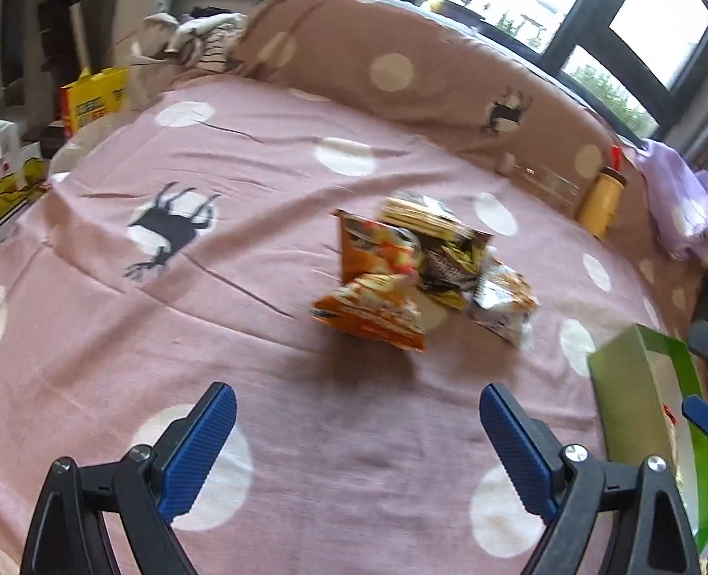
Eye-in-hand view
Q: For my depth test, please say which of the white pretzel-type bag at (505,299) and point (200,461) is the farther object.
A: The white pretzel-type bag at (505,299), I'd say.
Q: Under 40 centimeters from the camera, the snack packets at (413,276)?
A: yes
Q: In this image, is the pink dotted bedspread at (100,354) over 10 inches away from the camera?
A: no
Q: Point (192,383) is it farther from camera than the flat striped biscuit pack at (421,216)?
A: no
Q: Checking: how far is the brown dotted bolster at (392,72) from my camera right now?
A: About 443 millimeters from the camera.
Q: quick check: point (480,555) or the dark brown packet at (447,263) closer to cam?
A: It looks like point (480,555) is nearer.
